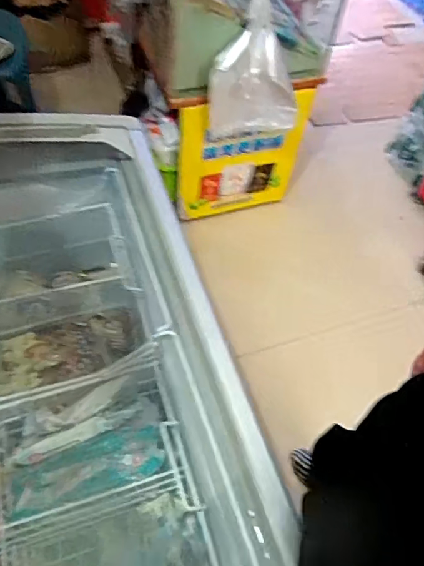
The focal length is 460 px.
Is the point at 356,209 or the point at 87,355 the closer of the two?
the point at 87,355

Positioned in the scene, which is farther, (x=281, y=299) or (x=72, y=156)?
(x=281, y=299)

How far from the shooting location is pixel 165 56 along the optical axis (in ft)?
4.530

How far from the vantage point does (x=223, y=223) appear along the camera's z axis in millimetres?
1873

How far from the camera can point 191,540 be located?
0.733 m

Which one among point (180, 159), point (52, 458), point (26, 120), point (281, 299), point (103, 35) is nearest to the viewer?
point (52, 458)

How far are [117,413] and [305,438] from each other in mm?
974

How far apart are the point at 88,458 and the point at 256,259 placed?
131.8 cm

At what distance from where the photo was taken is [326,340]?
159.2 centimetres

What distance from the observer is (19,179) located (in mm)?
807

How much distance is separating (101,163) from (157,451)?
1.617ft

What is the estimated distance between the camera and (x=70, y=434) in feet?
2.275

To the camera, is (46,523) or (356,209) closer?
(46,523)

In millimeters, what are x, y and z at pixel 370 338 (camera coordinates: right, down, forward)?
(537, 188, 1588)

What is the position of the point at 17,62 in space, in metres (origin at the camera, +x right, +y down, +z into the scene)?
(-0.660, -0.744, 1.554)

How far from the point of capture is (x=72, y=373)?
2.602 ft

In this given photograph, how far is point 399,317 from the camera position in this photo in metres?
1.613

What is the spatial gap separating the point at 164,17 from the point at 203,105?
24.5cm

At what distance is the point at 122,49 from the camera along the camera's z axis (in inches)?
87.00

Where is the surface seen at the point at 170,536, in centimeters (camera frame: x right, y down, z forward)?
(-6.4, 38.3, 70.3)

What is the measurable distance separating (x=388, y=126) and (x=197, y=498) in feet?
6.416

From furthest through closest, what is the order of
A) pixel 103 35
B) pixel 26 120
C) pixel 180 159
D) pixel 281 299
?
pixel 103 35
pixel 281 299
pixel 180 159
pixel 26 120

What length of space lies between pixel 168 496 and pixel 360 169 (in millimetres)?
1708
